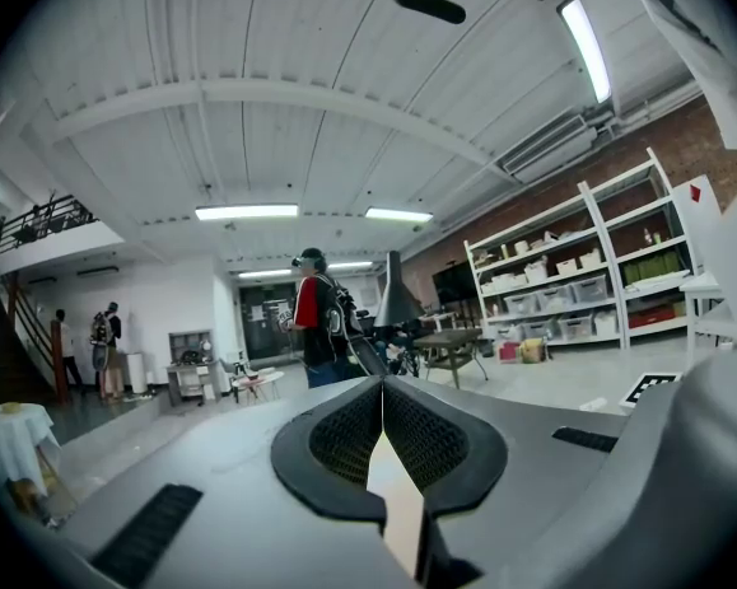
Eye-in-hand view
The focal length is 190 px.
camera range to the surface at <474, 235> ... 3.6 m
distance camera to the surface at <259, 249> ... 4.0 m
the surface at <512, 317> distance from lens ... 2.5 m
